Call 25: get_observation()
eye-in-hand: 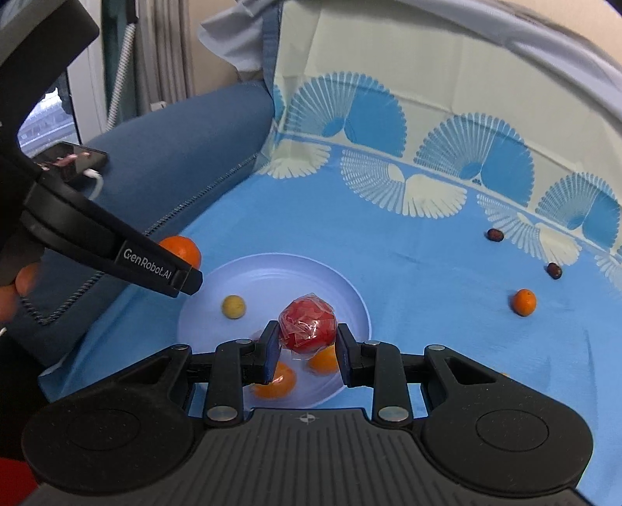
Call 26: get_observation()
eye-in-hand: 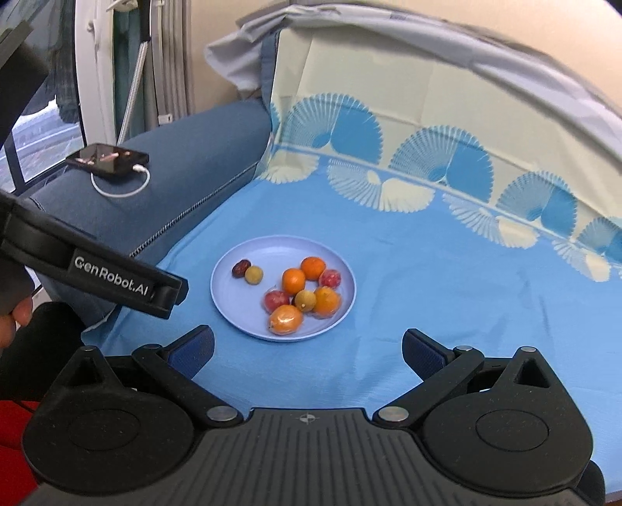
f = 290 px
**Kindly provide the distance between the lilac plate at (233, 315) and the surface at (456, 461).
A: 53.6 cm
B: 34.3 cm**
B

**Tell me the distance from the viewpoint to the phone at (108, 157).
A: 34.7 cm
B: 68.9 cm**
A

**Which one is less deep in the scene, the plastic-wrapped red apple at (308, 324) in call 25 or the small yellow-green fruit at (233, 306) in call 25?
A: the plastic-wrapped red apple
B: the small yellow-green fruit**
A

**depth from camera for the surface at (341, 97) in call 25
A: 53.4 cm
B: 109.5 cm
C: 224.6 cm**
A

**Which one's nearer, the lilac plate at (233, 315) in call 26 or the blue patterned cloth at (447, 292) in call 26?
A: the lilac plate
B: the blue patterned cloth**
A

